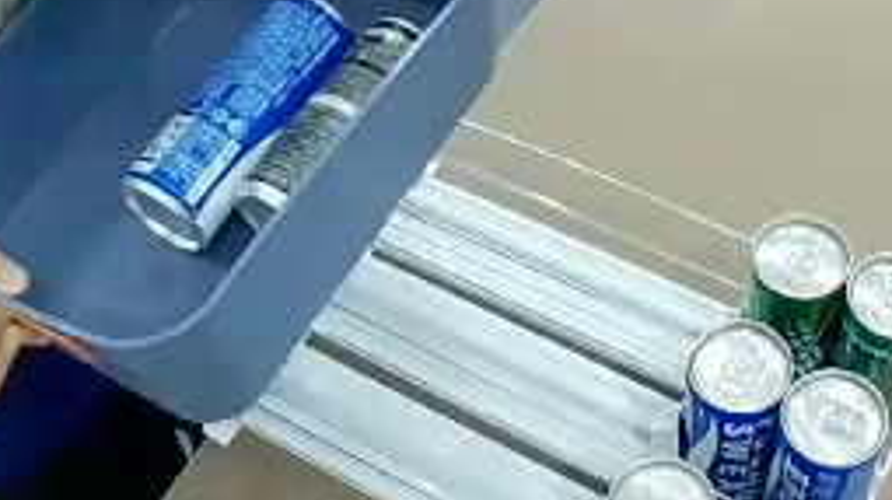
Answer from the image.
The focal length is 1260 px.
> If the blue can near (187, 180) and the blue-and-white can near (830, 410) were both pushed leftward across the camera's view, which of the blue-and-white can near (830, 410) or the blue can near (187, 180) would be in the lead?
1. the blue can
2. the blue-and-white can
1
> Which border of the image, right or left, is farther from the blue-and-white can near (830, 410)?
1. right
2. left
2
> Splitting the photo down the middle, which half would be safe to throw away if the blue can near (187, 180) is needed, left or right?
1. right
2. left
1
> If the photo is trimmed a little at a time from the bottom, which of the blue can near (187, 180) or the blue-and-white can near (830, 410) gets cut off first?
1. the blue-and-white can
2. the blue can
1
